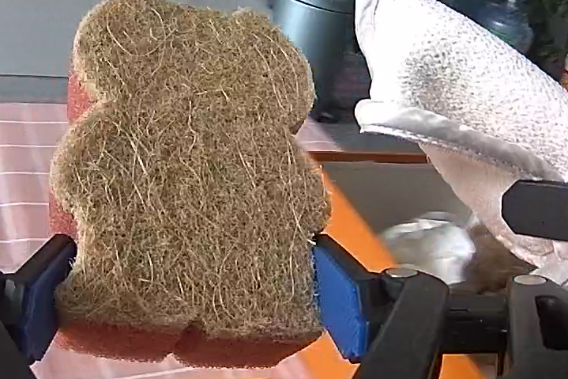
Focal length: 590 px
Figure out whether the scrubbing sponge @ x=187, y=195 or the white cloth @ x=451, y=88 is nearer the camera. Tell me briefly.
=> The closer one is the scrubbing sponge.
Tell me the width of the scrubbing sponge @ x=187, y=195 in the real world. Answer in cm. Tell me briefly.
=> That'd be about 6.4 centimeters.
